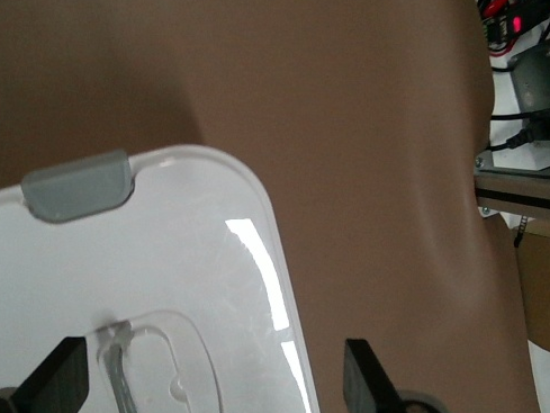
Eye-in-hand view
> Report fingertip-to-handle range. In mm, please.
167 mm
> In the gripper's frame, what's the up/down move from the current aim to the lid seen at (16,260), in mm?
16 mm up
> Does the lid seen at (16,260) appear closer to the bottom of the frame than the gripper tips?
no
